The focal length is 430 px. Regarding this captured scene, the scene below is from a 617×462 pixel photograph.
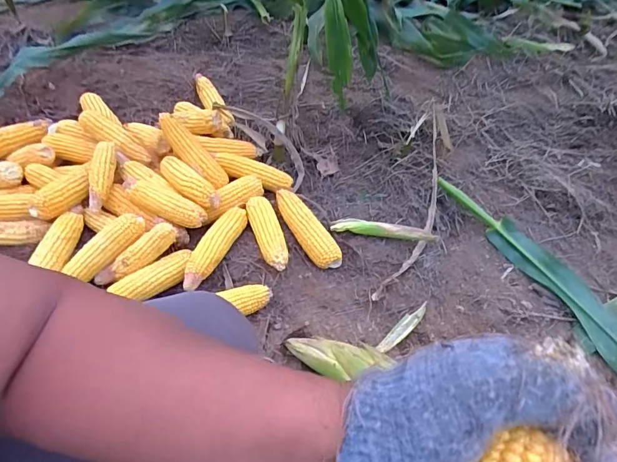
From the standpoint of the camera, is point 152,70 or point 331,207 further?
point 152,70

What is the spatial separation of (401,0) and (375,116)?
0.747m

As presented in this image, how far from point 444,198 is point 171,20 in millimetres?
1127

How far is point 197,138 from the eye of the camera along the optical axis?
1.022 m

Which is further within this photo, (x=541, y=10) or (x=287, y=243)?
(x=541, y=10)

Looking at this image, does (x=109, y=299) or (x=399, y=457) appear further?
(x=109, y=299)

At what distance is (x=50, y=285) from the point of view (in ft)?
0.871

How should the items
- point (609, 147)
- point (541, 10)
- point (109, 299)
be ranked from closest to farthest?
point (109, 299) → point (609, 147) → point (541, 10)

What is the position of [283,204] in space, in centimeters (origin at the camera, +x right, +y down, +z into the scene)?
(-5.5, -5.8, 93.2)

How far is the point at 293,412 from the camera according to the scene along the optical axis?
21.4 cm

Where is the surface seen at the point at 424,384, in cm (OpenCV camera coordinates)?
(5.3, 7.0, 19.4)

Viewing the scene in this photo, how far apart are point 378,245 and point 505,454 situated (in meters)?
0.727

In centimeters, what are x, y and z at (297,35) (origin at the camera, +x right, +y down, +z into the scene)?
(-2.4, -42.2, 92.0)

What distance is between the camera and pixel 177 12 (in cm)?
141.5

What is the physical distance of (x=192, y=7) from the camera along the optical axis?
1.394 metres

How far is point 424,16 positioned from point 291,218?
1103mm

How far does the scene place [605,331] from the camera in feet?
2.602

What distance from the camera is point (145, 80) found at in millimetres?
1207

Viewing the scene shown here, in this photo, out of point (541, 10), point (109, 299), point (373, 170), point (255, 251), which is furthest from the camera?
point (541, 10)

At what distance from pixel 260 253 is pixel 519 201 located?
63.8cm

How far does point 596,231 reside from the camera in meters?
0.968

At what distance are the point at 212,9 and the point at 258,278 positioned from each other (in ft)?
3.488

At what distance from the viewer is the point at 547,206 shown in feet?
3.291
